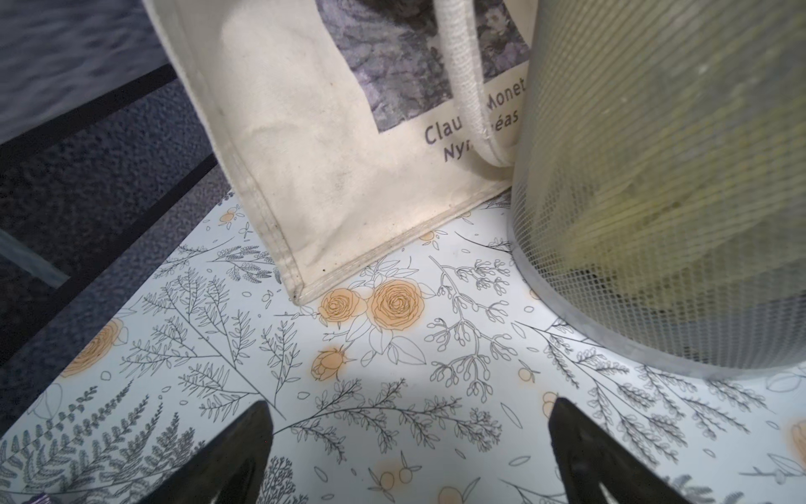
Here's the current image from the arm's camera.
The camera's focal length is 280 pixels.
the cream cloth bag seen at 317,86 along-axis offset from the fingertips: 0.121 metres.
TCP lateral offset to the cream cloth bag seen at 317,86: Left 0.051 metres.
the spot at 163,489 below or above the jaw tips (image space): Below.
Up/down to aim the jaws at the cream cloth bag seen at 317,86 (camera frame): Up.
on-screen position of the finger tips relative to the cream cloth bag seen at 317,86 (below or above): Below.
